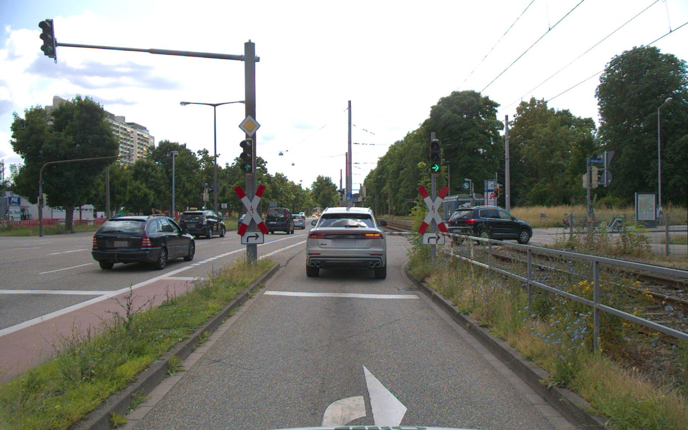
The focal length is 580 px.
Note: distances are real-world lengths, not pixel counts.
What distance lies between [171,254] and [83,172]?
4097 cm

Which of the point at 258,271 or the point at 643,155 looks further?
the point at 643,155

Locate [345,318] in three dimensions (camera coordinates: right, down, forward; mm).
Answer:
(-53, 1556, 8801)

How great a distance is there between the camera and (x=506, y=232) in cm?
2603

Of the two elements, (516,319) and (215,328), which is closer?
(516,319)

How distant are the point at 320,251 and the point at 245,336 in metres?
6.09

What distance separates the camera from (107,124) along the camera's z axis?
2241 inches

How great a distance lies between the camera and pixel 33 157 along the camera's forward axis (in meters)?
50.7

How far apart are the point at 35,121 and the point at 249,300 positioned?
159 ft

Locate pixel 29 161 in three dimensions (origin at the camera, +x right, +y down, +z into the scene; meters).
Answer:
(-27.60, -4.09, 49.92)

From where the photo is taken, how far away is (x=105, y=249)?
14.6m

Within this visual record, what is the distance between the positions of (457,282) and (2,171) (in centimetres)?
5756

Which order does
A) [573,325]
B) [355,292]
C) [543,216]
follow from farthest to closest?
1. [543,216]
2. [355,292]
3. [573,325]

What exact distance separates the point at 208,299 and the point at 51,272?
25.5 feet

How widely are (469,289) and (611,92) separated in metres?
63.1

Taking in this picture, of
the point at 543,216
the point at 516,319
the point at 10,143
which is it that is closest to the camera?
the point at 516,319

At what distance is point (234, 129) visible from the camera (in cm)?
1502

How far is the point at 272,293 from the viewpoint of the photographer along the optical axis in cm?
1127

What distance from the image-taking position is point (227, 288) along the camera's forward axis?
34.5ft

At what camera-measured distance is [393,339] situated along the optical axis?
7386mm

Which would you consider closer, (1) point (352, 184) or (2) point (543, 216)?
(2) point (543, 216)

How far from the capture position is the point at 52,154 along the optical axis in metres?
49.7

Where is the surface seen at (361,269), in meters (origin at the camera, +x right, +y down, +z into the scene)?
(0.29, 1.35, 14.02)
